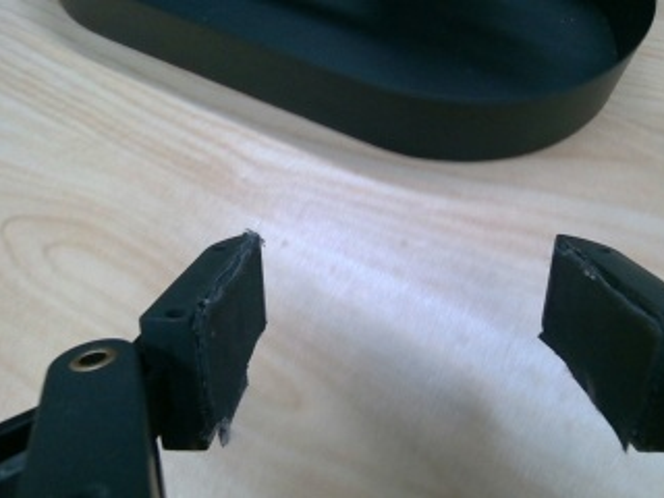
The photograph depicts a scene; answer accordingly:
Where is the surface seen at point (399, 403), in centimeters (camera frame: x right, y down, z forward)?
(1.9, 4.3, 12.5)

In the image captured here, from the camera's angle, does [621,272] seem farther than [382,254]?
No

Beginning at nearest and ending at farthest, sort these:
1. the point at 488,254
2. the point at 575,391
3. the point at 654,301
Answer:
the point at 654,301, the point at 575,391, the point at 488,254

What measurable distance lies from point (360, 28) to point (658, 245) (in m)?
0.154

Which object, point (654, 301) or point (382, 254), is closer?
point (654, 301)

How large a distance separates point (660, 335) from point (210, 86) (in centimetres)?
18.6

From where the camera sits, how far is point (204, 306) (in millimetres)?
73

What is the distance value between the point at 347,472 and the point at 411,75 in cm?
15.4

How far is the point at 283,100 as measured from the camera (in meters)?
0.180

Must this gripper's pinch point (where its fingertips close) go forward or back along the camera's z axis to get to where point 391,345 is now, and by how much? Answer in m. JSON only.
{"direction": "forward", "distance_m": 0.022}

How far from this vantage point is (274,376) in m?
0.132

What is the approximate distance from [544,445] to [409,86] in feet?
0.467

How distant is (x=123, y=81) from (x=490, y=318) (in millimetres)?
180

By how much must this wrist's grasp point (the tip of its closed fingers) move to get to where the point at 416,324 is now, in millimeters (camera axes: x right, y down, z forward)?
(8, 17, 25)

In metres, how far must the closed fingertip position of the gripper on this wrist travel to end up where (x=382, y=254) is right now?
0.038

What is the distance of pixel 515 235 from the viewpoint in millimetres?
149

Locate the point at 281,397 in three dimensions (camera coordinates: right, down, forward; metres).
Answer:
(-0.014, 0.042, 0.129)

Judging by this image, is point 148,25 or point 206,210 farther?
point 148,25

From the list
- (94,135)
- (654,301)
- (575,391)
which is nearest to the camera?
(654,301)

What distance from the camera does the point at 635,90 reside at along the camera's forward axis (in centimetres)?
17.9

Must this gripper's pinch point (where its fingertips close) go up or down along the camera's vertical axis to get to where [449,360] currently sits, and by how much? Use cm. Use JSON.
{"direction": "down", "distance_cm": 2.6}

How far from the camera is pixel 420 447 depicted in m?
0.119

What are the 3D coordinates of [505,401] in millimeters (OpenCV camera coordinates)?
(49, 43, 122)

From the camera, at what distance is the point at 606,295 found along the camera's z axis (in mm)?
75

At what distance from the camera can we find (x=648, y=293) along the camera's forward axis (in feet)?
0.227

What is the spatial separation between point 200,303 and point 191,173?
111mm

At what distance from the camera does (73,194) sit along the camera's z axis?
6.77 inches
